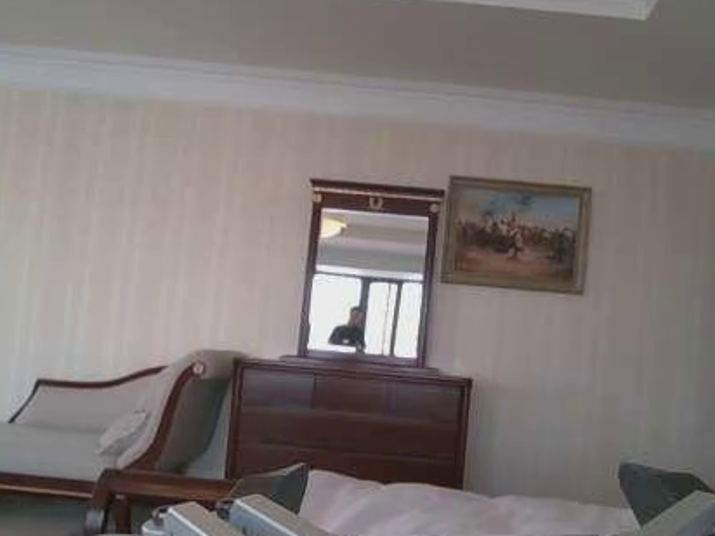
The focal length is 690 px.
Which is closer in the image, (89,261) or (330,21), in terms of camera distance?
(330,21)

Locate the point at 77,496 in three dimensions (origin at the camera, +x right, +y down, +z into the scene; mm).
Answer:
(-1248, 1028, 3119)

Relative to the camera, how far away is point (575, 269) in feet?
12.32

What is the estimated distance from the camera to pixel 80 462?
122.59 inches

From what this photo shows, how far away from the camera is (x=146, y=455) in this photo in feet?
10.17

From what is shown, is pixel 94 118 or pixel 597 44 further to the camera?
pixel 94 118

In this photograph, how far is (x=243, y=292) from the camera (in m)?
3.91

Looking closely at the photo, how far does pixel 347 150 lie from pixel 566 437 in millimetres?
2031

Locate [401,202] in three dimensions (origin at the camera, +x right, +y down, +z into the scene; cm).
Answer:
(25.1, -36.1, 383.3)

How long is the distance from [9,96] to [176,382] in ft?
7.04

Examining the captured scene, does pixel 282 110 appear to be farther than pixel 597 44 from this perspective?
Yes

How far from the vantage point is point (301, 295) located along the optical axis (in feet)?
12.72

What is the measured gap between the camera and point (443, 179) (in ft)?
12.78

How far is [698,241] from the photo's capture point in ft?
12.21

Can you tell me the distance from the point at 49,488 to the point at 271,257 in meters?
1.59

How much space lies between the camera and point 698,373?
3625mm

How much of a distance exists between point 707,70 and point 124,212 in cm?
319.3

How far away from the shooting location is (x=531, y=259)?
149.07 inches

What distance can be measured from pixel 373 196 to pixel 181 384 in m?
1.45

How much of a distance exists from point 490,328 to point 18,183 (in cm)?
278.2

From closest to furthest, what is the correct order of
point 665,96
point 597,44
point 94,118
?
point 597,44, point 665,96, point 94,118

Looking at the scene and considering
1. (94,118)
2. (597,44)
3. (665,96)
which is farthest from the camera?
(94,118)

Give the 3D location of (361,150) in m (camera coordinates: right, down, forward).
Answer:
(0.033, -0.662, 3.956)
